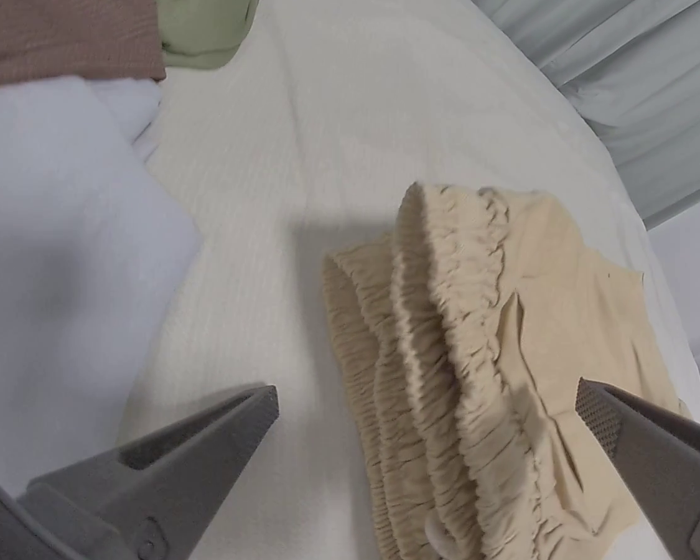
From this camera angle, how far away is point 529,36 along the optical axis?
842mm

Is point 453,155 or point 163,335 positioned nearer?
point 163,335

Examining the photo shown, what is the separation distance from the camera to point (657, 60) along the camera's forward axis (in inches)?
27.37

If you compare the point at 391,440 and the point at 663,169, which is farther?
the point at 663,169

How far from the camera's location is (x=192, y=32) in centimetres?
12.0

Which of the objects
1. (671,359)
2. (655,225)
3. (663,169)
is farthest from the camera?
(655,225)

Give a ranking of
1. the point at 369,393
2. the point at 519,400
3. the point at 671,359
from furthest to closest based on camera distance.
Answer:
the point at 671,359 > the point at 369,393 > the point at 519,400

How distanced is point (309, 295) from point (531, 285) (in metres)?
0.12

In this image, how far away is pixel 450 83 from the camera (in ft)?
0.91

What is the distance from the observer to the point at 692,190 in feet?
3.73

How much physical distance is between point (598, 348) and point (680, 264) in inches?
81.16

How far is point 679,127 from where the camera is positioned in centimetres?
89.2

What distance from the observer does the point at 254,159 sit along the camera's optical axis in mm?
133

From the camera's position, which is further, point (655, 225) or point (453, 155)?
point (655, 225)

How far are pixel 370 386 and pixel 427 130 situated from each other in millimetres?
185

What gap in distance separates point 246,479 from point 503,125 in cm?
38.5

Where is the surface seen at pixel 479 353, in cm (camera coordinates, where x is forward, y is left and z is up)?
(8.3, -3.4, -2.1)

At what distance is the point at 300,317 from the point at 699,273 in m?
2.31

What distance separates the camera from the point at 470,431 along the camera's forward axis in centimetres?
7.5

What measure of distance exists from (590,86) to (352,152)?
4.553 feet

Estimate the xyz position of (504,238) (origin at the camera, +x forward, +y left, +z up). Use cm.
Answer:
(9.4, -4.9, 1.2)

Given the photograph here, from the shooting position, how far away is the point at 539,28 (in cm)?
80.5

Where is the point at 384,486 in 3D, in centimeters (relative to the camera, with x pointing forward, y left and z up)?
(9.8, -0.9, -6.8)
